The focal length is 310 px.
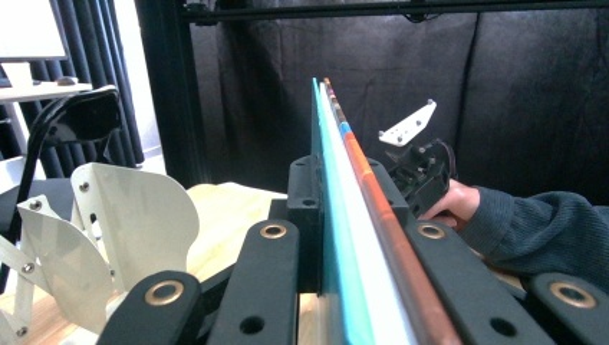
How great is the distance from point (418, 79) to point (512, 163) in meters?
0.432

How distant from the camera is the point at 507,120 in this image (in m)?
1.030

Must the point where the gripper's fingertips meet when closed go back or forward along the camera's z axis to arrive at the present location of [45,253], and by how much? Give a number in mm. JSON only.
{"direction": "forward", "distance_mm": 174}

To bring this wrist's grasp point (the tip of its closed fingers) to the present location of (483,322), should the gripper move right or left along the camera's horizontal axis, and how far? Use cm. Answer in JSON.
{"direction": "right", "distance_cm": 1.8}

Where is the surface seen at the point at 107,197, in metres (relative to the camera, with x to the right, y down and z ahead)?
(-0.217, 0.027, 0.340)

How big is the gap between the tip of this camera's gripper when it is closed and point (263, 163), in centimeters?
146.6

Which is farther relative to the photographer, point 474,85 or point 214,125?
point 214,125

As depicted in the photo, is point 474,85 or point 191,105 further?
point 191,105

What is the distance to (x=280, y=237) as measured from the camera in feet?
0.238

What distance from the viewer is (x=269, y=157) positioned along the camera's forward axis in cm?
153.7

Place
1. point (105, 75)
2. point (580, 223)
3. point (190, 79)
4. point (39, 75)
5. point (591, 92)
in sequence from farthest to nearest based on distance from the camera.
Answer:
1. point (105, 75)
2. point (39, 75)
3. point (190, 79)
4. point (591, 92)
5. point (580, 223)

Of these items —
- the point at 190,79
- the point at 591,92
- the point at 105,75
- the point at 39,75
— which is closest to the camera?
the point at 591,92

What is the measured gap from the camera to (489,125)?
106.0cm

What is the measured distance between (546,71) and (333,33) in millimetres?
718

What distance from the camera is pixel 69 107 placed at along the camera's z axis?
33.06 inches

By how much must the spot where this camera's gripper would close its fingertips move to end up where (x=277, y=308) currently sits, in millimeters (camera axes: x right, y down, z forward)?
(-14, 15, -61)

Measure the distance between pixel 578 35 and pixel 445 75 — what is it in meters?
0.354

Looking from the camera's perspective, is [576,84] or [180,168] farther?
[180,168]

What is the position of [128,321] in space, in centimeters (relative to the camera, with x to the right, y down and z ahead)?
(-2.9, 2.4, 5.1)

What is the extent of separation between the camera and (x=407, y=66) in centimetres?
113.5

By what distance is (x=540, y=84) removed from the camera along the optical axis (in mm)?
960

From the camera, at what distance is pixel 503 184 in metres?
1.100

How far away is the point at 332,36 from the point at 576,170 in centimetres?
95.6

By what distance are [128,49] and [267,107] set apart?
4.671 feet

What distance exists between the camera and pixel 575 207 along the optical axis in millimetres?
348

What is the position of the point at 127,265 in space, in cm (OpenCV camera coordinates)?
(-20.9, 10.8, 36.5)

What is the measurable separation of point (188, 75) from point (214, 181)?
55.6 cm
